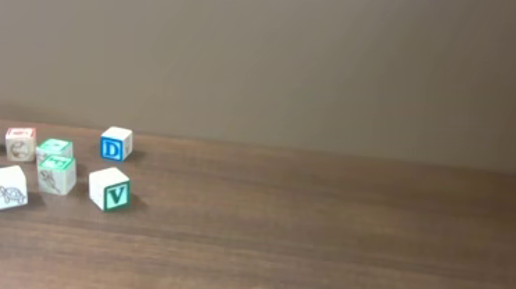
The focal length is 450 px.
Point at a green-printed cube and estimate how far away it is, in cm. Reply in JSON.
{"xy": [59, 167], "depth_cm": 45.2}
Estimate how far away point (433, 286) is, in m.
0.40
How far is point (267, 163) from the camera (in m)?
0.59
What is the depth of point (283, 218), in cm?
47.1
